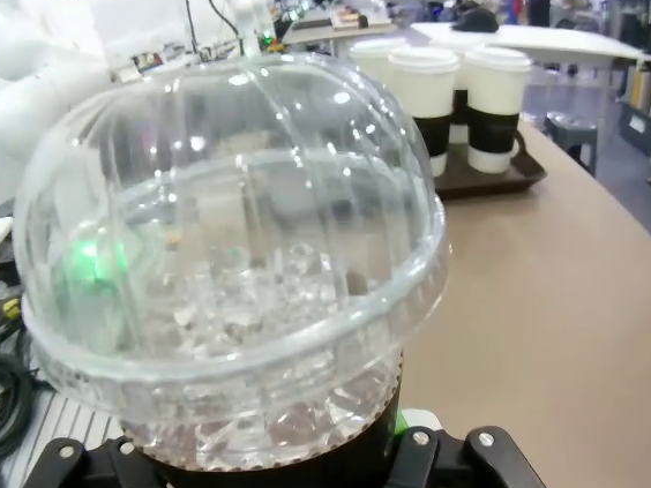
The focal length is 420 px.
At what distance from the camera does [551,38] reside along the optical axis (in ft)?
5.496

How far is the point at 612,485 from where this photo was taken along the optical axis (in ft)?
0.676

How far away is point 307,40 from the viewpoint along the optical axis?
1.906m

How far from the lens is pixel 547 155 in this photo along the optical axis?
0.603m

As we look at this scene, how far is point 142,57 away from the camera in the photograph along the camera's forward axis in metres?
1.986

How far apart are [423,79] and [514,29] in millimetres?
1877

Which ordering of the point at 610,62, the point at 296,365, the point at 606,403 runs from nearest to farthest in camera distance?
the point at 296,365 < the point at 606,403 < the point at 610,62

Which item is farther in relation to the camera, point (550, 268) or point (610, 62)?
point (610, 62)

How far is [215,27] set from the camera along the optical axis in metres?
2.185

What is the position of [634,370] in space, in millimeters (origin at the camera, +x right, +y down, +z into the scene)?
(264, 107, 276)

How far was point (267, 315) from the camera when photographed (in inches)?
2.80

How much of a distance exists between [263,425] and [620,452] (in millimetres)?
300

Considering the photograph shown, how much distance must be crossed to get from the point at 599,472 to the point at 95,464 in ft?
0.996

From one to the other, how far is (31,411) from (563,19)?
554.8 centimetres

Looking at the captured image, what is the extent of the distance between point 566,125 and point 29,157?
2300 millimetres

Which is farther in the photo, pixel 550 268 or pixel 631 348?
pixel 550 268

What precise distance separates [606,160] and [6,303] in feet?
10.399

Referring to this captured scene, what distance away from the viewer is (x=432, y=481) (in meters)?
0.089

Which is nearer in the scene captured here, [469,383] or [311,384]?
[311,384]

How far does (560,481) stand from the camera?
22.2cm

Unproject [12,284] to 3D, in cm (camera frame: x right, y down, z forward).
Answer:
(-67.0, 8.3, 71.6)

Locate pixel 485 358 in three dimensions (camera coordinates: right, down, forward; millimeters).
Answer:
(133, 94, 321)

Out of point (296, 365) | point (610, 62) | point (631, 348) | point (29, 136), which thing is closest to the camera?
point (296, 365)
